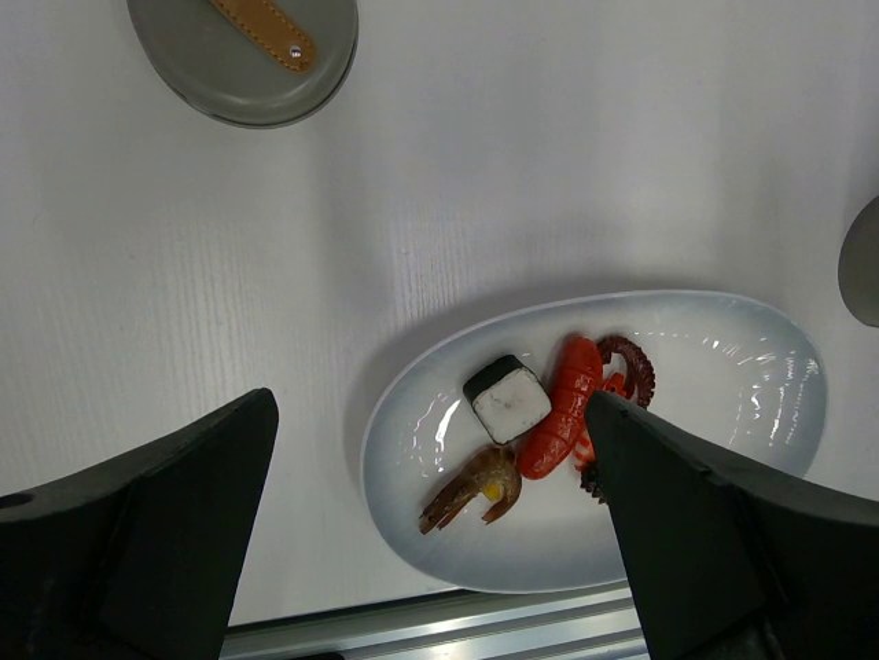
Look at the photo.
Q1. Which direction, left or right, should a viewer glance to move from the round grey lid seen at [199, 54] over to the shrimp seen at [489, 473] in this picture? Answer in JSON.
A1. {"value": "right"}

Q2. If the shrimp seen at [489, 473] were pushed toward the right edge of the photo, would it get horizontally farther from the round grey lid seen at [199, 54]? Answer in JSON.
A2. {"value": "yes"}

